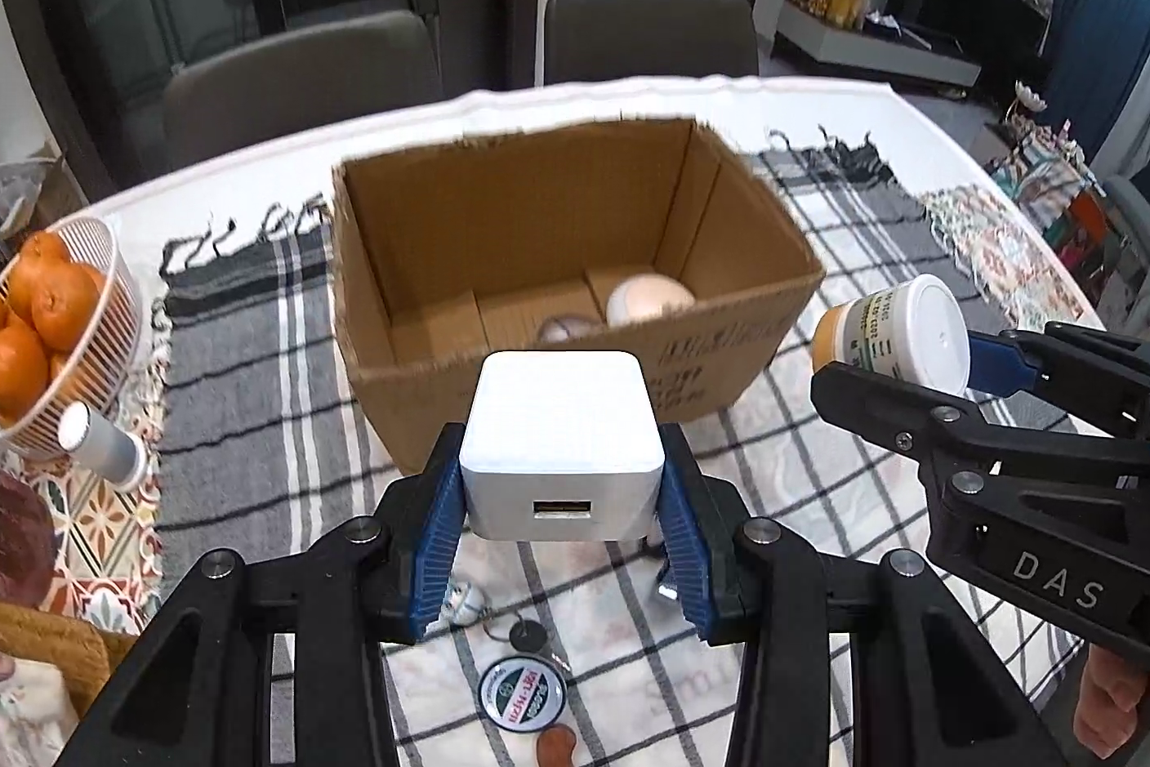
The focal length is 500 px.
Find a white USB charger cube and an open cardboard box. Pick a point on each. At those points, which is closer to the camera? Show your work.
White USB charger cube: pixel (563, 446), depth ~ 10.1 cm
Open cardboard box: pixel (457, 392), depth ~ 20.7 cm
Depths: 10.1 < 20.7
Closer to the camera: white USB charger cube
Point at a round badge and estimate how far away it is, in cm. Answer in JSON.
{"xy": [522, 695], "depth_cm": 21.5}
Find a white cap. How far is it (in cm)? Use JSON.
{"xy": [898, 336], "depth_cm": 11.4}
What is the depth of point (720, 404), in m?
0.334
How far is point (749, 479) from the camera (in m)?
0.319
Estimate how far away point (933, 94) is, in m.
2.595
